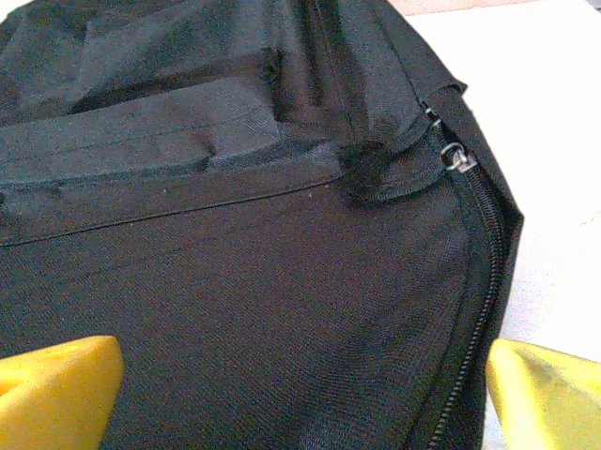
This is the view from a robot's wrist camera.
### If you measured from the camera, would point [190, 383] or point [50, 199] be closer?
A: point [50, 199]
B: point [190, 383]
B

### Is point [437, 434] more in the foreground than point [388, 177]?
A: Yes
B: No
A

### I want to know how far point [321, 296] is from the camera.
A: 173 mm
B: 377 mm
A

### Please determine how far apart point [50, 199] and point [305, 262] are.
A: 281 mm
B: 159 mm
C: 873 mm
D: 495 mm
B

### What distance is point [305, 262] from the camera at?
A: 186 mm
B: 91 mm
A

